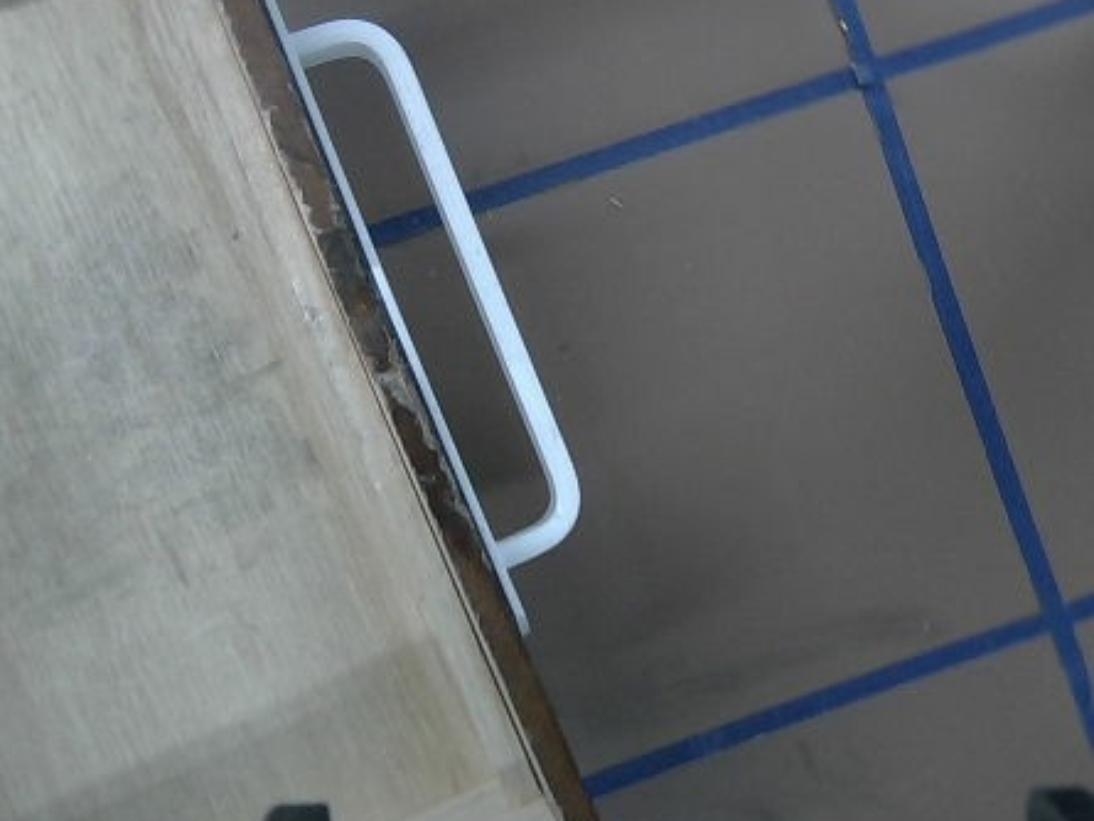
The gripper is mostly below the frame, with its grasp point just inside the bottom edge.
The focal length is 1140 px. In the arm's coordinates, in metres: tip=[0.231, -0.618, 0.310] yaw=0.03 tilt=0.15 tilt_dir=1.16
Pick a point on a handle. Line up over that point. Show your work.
Handle: at (350, 38)
Where the gripper would land: (578, 571)
Gap right in the image ≈ -0.067 m
Gap up in the image ≈ 0.168 m
Image right, in the arm's axes = (cos(yaw), sin(yaw)) = (cos(0.03), sin(0.03)) = (1.000, 0.030)
Image up, in the arm's axes = (-sin(yaw), cos(yaw)) = (-0.030, 1.000)
Move = gap right × image right + gap up × image up = -0.067 × (1.000, 0.030) + 0.168 × (-0.030, 1.000) = (-0.072, 0.166) m
Goal = tip + move = (0.231, -0.618) + (-0.072, 0.166) = (0.159, -0.452) m
Distance to move = √((-0.072)² + 0.166²) = 0.181 m
Lined up before moving (within 0.02 m)? 0.181 ≥ 0.02, so no
